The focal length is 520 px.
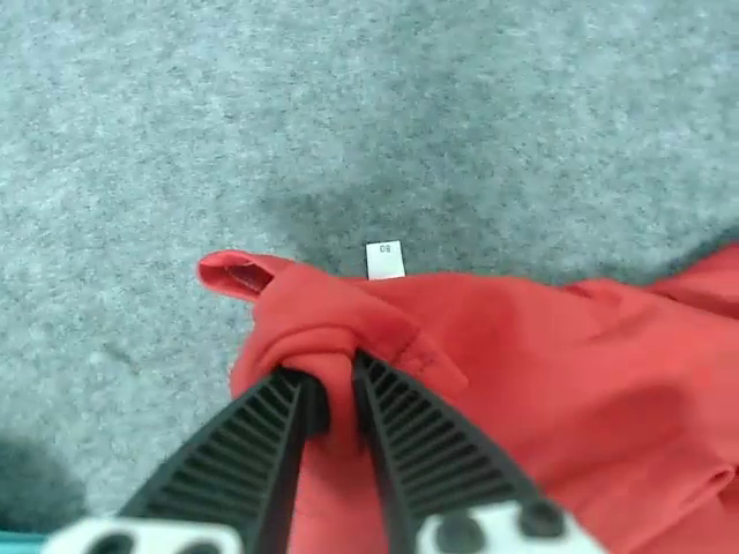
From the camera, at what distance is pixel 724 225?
0.211 m

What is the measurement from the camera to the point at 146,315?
21.4 cm

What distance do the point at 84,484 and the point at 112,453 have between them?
0.054 ft

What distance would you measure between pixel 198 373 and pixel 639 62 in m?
0.222

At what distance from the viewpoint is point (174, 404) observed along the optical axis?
21.1 centimetres

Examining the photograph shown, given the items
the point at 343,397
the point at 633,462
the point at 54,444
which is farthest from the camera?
the point at 54,444

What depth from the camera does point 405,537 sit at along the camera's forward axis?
78mm

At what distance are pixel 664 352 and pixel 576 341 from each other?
0.029 m

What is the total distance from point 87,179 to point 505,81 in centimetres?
17.9

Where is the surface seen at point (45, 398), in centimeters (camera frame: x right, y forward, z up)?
(-13.1, 21.2, -4.9)

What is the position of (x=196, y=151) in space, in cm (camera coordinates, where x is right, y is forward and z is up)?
(-7.2, 21.9, 5.3)

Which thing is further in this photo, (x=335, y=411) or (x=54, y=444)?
(x=54, y=444)

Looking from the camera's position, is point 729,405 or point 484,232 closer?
point 729,405

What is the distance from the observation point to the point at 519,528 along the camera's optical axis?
0.238 ft

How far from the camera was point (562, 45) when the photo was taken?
0.714ft

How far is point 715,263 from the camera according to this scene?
0.638 ft

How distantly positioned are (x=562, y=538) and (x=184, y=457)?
0.061m

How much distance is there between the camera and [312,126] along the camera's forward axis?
0.218 m

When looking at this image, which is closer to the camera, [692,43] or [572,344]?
[572,344]

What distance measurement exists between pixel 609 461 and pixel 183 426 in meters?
0.158

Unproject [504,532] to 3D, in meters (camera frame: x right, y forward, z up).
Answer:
(0.019, 0.072, -0.035)

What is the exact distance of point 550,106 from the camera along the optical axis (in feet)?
0.709

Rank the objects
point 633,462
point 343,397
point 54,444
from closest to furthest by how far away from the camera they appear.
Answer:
point 343,397 → point 633,462 → point 54,444
